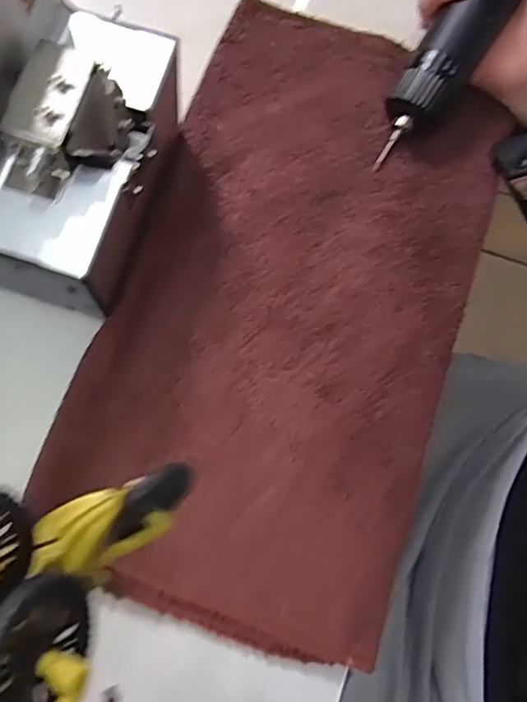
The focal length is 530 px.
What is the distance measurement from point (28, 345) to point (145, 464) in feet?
0.289

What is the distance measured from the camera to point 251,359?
0.966ft

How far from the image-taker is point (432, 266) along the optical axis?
1.039ft

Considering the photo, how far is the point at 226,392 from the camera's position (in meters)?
0.290

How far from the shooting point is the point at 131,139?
237 mm

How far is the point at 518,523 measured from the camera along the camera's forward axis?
0.398 m

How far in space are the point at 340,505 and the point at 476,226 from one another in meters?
0.174

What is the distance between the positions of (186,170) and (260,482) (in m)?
0.179

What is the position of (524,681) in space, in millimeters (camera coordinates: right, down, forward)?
(160, 205, 368)

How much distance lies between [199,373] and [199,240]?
0.076 m

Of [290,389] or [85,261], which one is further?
[290,389]

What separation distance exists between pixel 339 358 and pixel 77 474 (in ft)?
0.497

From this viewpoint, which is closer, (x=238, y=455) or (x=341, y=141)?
(x=238, y=455)

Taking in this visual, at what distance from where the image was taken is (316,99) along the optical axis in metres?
0.322

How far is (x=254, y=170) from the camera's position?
0.309 metres

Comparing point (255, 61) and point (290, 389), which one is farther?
point (255, 61)

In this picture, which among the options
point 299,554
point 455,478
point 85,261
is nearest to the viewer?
point 85,261

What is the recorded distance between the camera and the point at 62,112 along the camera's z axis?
0.656 feet

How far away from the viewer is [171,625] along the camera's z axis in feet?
0.877

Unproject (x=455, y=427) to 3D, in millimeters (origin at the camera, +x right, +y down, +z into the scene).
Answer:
(151, 60, 456)

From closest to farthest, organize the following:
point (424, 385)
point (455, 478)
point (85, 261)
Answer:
1. point (85, 261)
2. point (424, 385)
3. point (455, 478)

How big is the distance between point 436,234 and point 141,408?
0.633 feet

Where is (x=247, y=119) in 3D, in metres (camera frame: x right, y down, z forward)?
(-0.010, -0.139, 0.314)
